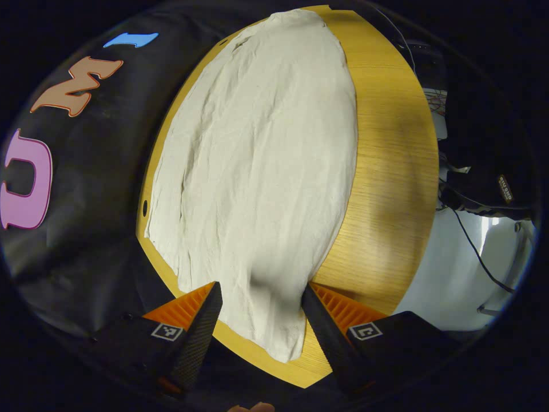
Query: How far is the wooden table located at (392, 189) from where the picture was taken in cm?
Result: 11
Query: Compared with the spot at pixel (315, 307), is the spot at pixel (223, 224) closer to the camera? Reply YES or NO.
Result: NO
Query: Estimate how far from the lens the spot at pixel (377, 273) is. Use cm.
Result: 10
